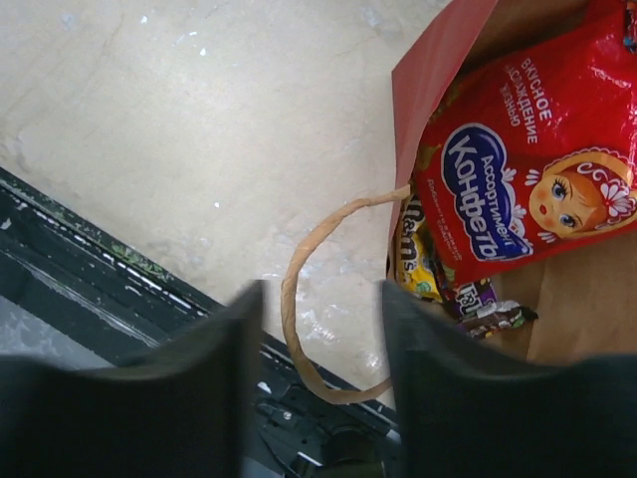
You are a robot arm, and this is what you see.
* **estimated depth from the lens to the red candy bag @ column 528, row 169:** 26.4 centimeters
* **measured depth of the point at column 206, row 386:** 7.2 centimeters
